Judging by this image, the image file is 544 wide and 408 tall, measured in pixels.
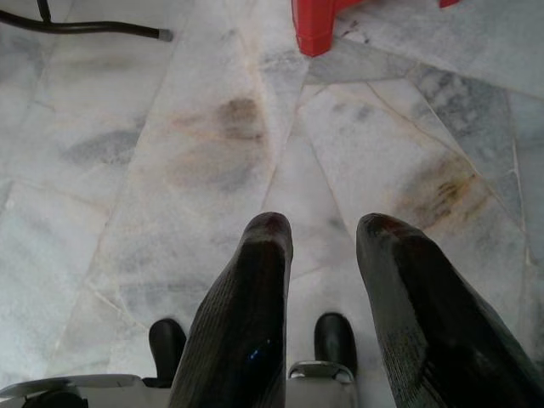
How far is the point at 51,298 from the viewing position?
0.72 metres

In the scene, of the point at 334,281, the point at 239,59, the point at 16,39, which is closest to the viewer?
the point at 334,281

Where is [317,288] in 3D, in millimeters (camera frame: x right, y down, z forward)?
(86, 171, 638)

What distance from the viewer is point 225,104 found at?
2.404ft

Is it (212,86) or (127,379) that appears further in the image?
(212,86)

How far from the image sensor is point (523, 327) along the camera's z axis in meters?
0.59

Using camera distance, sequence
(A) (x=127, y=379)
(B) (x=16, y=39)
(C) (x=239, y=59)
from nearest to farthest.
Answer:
(A) (x=127, y=379) < (C) (x=239, y=59) < (B) (x=16, y=39)

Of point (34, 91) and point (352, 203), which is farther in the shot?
point (34, 91)

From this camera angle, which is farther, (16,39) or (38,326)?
(16,39)

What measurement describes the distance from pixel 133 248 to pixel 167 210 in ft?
0.34

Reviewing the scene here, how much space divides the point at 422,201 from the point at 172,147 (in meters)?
0.52

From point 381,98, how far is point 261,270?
688 millimetres

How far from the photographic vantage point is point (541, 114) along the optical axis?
63.2 centimetres

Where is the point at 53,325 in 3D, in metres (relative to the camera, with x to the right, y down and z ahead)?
(-0.452, 0.267, 0.709)

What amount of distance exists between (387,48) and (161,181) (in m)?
0.54

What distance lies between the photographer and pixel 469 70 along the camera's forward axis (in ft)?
2.18

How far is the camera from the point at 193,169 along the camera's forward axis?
2.356 feet

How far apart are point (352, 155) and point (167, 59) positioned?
46.9 cm

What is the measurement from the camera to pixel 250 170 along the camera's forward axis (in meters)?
0.70

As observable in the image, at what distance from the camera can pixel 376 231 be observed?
0.09 meters

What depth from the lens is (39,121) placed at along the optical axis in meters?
0.82

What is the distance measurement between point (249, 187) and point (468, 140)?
42.9 centimetres

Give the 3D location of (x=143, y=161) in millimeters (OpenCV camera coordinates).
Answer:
(-276, -77, 742)
